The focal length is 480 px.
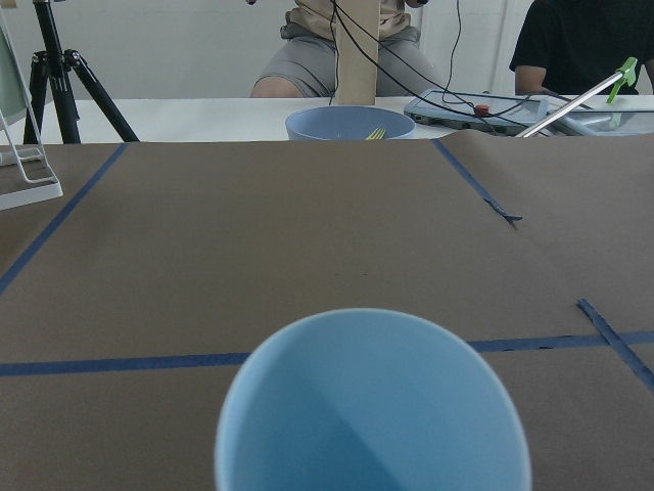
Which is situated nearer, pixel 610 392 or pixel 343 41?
pixel 610 392

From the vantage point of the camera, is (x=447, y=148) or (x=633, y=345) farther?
(x=447, y=148)

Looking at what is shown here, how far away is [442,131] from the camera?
100.4 cm

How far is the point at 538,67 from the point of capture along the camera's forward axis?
157.1 cm

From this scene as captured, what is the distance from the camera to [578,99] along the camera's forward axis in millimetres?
1020

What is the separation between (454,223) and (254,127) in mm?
688

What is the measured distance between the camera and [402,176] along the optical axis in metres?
0.52

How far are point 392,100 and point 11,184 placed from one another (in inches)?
37.16

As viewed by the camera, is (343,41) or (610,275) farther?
(343,41)

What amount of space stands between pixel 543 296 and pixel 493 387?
19.3cm

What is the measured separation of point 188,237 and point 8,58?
24.9 cm

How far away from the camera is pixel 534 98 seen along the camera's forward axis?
3.682 ft

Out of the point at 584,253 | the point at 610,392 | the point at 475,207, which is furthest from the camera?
the point at 475,207

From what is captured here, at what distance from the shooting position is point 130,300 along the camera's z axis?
12.72 inches

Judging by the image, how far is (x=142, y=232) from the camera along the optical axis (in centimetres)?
40.4

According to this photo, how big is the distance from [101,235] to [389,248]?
24.1 centimetres

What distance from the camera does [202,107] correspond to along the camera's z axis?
114.0 centimetres

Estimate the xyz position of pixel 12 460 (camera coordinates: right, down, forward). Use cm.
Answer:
(-14.5, 9.8, 21.8)

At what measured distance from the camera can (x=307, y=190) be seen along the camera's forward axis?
485 millimetres

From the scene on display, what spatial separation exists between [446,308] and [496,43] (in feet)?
7.96

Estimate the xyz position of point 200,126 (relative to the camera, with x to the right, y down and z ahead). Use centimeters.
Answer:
(-26.9, -25.9, 101.0)

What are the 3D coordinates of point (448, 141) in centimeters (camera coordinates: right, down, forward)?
(15.6, -13.8, 61.4)

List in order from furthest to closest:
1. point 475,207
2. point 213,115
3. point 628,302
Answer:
1. point 213,115
2. point 475,207
3. point 628,302
